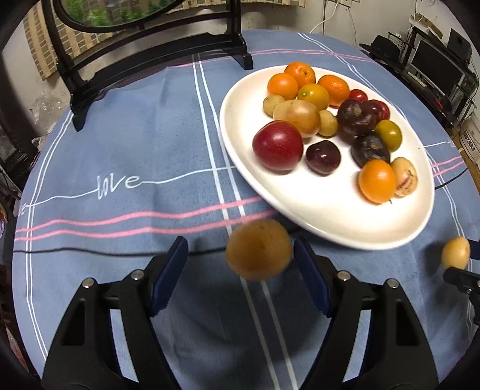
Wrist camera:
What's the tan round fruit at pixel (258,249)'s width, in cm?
4.4
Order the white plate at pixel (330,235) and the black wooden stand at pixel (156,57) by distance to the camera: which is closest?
white plate
